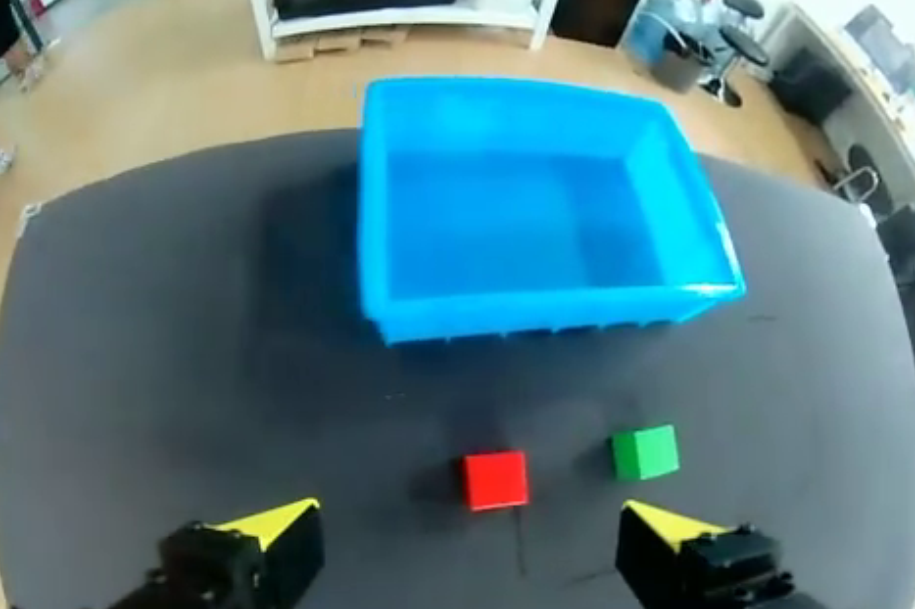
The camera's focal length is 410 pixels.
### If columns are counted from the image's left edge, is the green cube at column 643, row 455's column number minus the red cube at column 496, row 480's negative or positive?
Positive.

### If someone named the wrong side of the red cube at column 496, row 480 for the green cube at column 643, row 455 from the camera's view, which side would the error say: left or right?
Left.

